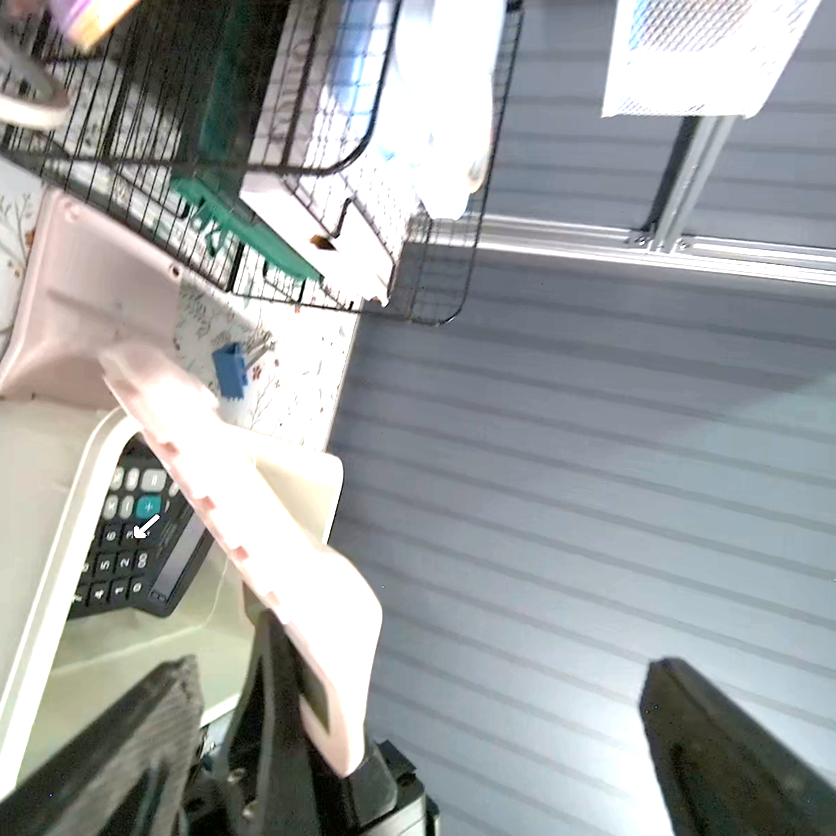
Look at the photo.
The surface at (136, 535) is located 15.1 in from the end effector's fingertips.
